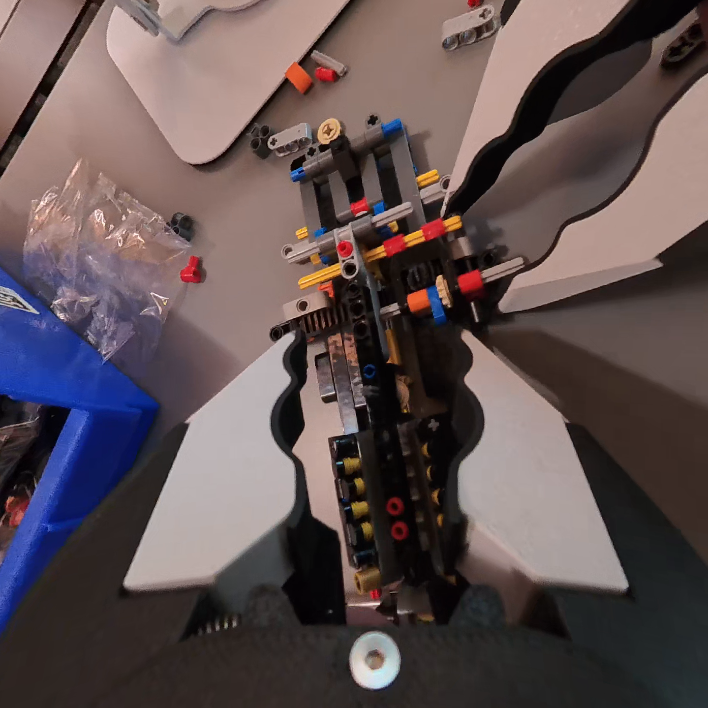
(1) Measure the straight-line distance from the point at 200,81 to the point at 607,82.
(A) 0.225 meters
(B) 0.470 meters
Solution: A
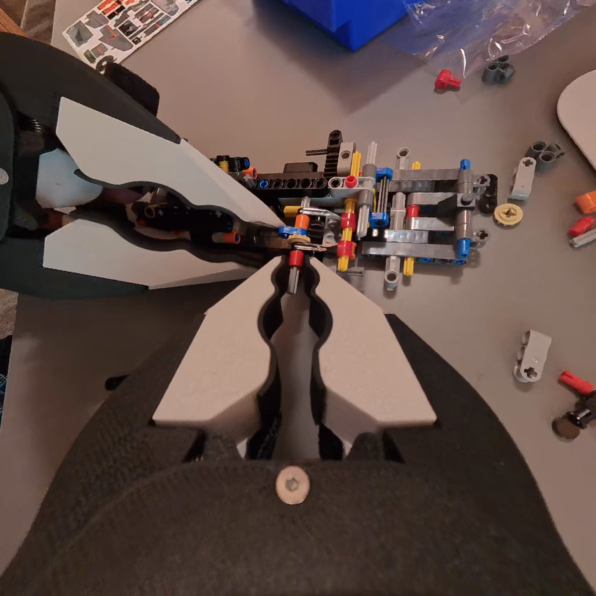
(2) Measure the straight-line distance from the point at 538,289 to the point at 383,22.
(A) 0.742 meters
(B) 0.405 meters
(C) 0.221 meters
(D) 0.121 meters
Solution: C
